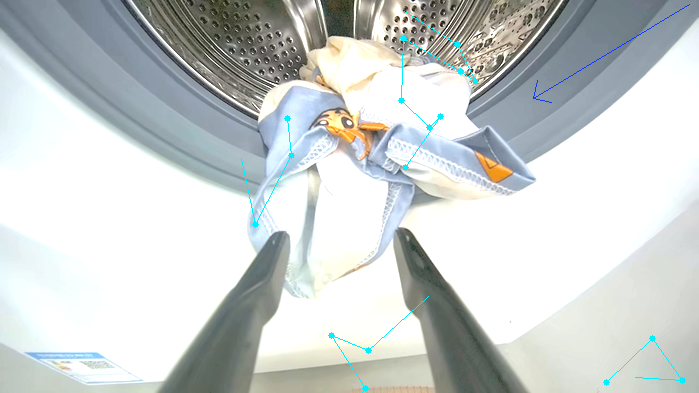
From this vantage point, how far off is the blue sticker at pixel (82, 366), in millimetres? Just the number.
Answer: 261
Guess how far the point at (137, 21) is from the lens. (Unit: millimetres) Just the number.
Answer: 175
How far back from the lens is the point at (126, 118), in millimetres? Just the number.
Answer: 129
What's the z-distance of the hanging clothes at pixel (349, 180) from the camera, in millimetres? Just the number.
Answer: 144
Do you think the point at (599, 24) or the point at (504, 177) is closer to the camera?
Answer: point at (504, 177)
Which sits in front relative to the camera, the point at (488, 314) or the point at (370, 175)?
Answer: point at (370, 175)
